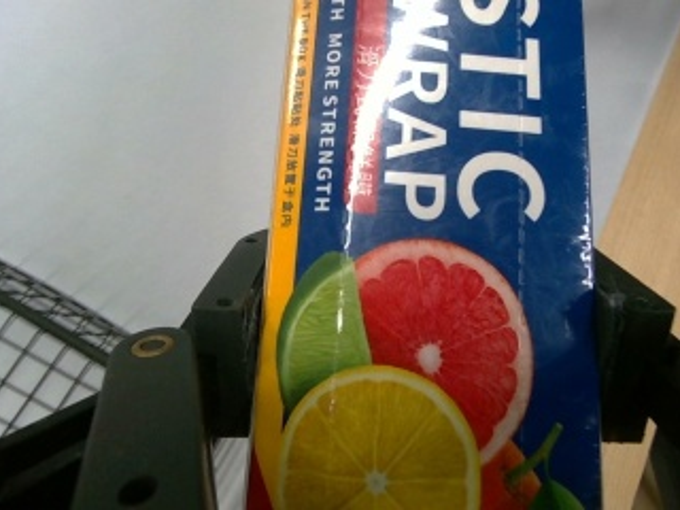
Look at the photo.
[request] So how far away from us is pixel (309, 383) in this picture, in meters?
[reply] 0.074 meters
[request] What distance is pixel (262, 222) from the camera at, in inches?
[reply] 8.8 inches
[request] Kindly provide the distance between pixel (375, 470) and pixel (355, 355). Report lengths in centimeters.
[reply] 1.8 centimeters
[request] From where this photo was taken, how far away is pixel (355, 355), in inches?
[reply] 2.9 inches
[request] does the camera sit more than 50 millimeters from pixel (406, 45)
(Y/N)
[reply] Y
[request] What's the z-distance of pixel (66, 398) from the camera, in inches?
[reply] 7.9 inches
